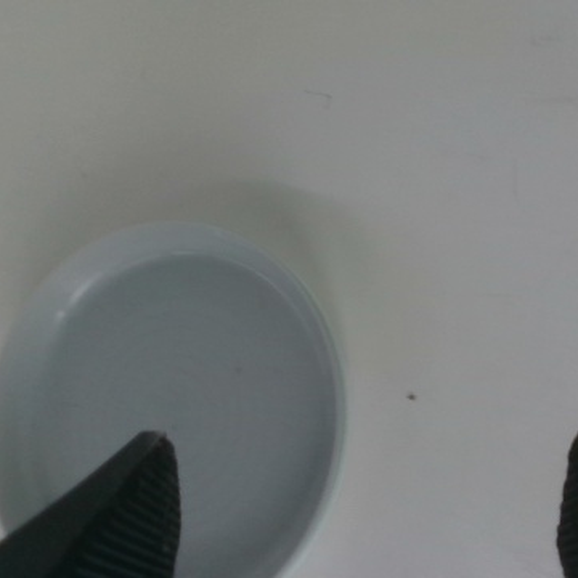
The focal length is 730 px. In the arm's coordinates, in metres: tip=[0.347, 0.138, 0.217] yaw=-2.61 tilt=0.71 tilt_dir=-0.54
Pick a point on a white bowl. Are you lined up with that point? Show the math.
White bowl: at (169, 339)
Spot straight below the gripper: (536, 481)
Gap right in the image ~ -0.167 m
Gap up in the image ~ 0.066 m
Image right, in the arm's axes = (cos(yaw), sin(yaw)) = (cos(-2.61), sin(-2.61)) = (-0.862, -0.507)
Image up, in the arm's axes = (-sin(yaw), cos(yaw)) = (0.507, -0.862)
Move = gap right * image right + gap up * image up = -0.167 * (-0.862, -0.507) + 0.066 * (0.507, -0.862) = (0.177, 0.028) m
New position = tip + move = (0.347, 0.138) + (0.177, 0.028) = (0.524, 0.166) m
Distance to move = sqrt(0.177**2 + 0.028**2) = 0.179 m
Lined up (within 0.02 m)? 0.179 >= 0.02, so no
